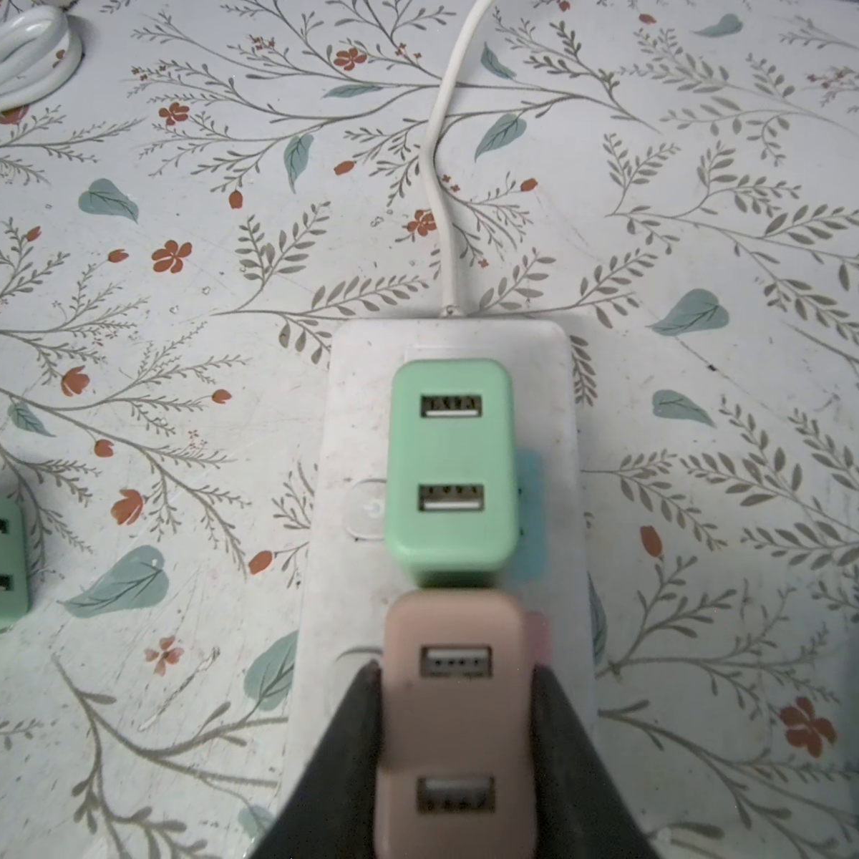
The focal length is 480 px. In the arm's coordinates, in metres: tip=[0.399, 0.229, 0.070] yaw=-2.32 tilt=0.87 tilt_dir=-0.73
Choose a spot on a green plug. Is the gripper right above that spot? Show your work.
Green plug: pixel (449, 460)
Spot straight below the gripper: (452, 693)
Offset right in the image: about -0.001 m
Offset up in the image: about 0.039 m
Image right, in the arm's axes = (cos(yaw), sin(yaw)) = (cos(-2.32), sin(-2.32)) = (-0.681, -0.732)
Image up, in the arm's axes = (-sin(yaw), cos(yaw)) = (0.732, -0.681)
Move = offset right * image right + offset up * image up = -0.001 * (-0.681, -0.732) + 0.039 * (0.732, -0.681) = (0.029, -0.026) m
New position = tip + move = (0.399, 0.229) + (0.029, -0.026) = (0.428, 0.203) m
Length of the move = sqrt(0.029^2 + (-0.026)^2) = 0.039 m
Lined up (within 0.02 m)? 0.039 >= 0.02, so no
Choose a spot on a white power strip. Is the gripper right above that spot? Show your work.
White power strip: pixel (346, 446)
Spot straight below the gripper: (452, 693)
Offset right in the image: about -0.033 m
Offset up in the image: about 0.058 m
Image right, in the arm's axes = (cos(yaw), sin(yaw)) = (cos(-2.32), sin(-2.32)) = (-0.681, -0.732)
Image up, in the arm's axes = (-sin(yaw), cos(yaw)) = (0.732, -0.681)
Move = offset right * image right + offset up * image up = -0.033 * (-0.681, -0.732) + 0.058 * (0.732, -0.681) = (0.065, -0.015) m
New position = tip + move = (0.399, 0.229) + (0.065, -0.015) = (0.464, 0.214) m
Length of the move = sqrt(0.065^2 + (-0.015)^2) = 0.067 m
Lined up (within 0.02 m)? 0.067 >= 0.02, so no
